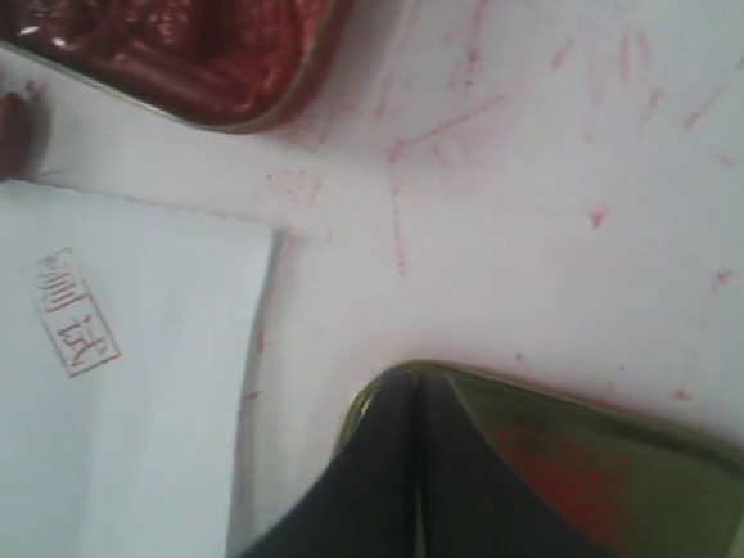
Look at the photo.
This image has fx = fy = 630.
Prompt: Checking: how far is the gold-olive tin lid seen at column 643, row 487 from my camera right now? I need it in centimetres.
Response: approx. 18.2 cm

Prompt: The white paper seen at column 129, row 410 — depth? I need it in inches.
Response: approx. 8.4 in

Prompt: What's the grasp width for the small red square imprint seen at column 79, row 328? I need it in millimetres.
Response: approx. 21 mm

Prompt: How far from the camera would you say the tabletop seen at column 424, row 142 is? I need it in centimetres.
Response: approx. 18.6 cm

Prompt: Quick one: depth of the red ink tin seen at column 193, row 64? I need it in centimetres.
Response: approx. 18.2 cm

